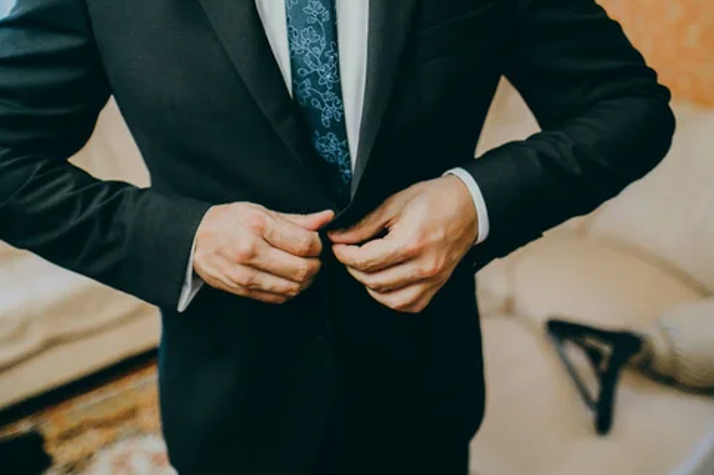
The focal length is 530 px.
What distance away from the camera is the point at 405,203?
1.96 feet

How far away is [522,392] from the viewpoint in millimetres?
1439

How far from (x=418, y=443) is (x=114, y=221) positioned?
22.2 inches

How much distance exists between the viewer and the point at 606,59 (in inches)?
26.6

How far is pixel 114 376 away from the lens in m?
2.27

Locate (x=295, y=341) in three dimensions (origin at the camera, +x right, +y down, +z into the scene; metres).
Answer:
(-0.08, 0.14, 0.71)

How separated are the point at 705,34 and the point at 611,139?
1.95 m

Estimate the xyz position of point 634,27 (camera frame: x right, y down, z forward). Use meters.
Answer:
(1.21, -0.92, 2.33)

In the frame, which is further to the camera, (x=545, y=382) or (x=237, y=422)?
(x=545, y=382)

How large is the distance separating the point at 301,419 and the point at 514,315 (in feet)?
4.68

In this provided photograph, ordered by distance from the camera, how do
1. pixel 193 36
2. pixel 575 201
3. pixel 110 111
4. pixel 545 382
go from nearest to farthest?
pixel 193 36 → pixel 575 201 → pixel 545 382 → pixel 110 111

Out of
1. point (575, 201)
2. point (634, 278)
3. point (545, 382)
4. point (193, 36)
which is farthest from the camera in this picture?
point (634, 278)

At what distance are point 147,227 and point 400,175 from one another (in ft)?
0.99

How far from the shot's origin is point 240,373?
723 millimetres

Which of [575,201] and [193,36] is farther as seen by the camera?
[575,201]

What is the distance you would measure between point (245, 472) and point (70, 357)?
1.60 metres

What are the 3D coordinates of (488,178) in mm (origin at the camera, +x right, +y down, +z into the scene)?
(157, -72, 641)

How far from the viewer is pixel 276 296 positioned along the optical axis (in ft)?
1.87

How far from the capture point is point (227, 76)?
0.56m

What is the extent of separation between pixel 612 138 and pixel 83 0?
641mm

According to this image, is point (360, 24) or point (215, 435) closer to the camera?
point (360, 24)

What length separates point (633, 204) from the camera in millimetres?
2165

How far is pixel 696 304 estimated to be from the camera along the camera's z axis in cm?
148
